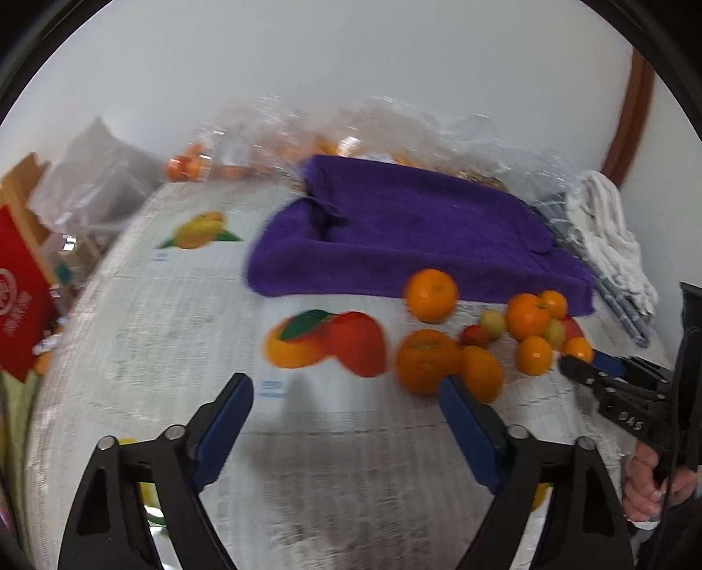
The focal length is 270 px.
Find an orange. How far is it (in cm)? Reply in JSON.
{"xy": [430, 291], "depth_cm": 18.3}
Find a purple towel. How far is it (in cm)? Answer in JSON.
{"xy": [371, 224], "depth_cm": 27.3}
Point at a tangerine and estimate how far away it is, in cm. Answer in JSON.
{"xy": [481, 375], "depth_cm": 14.7}
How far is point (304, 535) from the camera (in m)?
0.10
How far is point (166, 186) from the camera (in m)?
0.30
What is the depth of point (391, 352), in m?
0.18
